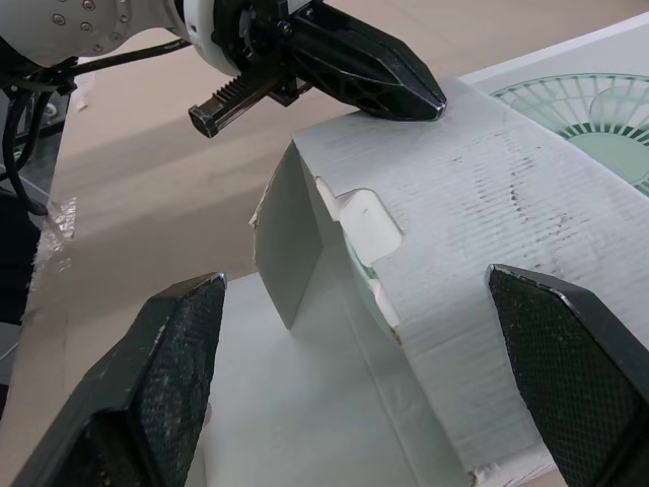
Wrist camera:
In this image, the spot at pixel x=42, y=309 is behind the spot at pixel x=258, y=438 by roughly 3 in.
